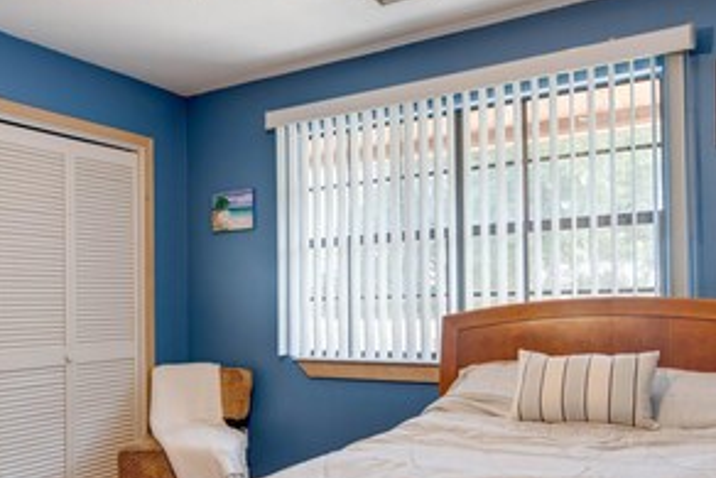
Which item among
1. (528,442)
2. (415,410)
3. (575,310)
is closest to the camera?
(528,442)

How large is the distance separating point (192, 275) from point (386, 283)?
1.41 meters

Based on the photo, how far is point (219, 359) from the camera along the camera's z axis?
4119 millimetres

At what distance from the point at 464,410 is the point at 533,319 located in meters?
0.59

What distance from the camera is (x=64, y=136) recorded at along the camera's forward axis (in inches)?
141

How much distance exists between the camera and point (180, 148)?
4.35m

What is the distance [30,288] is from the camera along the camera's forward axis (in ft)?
10.9

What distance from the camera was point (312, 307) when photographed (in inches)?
149

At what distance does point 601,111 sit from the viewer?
3.12 metres

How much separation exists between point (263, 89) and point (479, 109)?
1387mm

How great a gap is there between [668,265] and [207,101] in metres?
2.83

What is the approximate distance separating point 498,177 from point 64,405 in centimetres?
249

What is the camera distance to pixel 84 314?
11.7 feet

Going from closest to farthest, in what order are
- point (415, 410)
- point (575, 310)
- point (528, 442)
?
point (528, 442) < point (575, 310) < point (415, 410)

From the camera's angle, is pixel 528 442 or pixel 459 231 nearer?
pixel 528 442

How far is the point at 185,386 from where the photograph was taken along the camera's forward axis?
3833 millimetres

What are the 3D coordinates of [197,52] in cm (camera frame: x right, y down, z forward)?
(-87, -99, 366)

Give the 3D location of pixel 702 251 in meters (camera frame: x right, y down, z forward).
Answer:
(1.40, 0.06, 2.92)

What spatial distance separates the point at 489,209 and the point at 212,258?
1799 mm

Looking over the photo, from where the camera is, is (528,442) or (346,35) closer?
(528,442)

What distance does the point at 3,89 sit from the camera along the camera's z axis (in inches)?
129

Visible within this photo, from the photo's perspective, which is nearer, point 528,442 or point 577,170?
point 528,442

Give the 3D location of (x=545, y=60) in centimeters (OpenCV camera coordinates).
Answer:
(82, -79, 318)
